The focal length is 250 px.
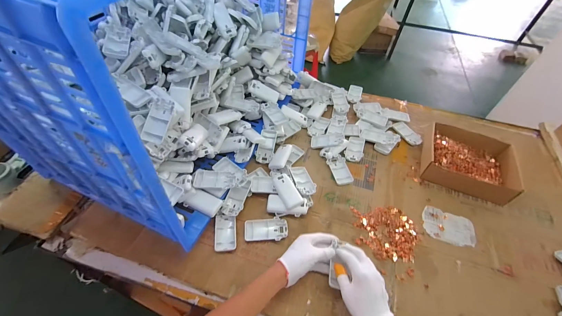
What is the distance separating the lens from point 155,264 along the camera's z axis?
0.523 m

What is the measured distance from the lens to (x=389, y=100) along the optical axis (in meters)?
0.887

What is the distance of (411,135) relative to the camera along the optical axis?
757mm

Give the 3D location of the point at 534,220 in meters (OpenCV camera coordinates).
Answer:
(0.606, 0.151, 0.608)

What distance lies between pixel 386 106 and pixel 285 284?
66.9 cm

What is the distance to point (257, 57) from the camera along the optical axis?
2.441 feet

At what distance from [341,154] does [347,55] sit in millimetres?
1644

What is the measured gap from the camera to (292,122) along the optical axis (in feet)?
2.449

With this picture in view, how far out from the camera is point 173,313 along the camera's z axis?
771mm

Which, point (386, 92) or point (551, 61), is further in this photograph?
point (386, 92)

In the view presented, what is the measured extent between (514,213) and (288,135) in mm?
593

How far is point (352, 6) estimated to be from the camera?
196.6cm

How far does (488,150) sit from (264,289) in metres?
0.708

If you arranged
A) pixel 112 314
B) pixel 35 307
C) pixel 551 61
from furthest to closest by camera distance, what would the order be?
pixel 112 314
pixel 35 307
pixel 551 61

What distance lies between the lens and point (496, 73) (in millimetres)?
1944

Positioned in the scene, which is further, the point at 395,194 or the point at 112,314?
the point at 112,314

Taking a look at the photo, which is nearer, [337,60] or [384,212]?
[384,212]

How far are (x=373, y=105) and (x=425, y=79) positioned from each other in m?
1.486

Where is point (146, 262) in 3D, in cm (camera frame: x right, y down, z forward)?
(-27.8, 21.6, 52.7)

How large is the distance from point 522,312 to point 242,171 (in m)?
0.626

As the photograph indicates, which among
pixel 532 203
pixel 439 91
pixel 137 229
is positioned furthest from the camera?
pixel 439 91

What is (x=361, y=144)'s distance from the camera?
72.8 centimetres

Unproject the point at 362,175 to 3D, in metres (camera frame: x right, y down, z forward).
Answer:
(0.217, 0.045, 0.674)
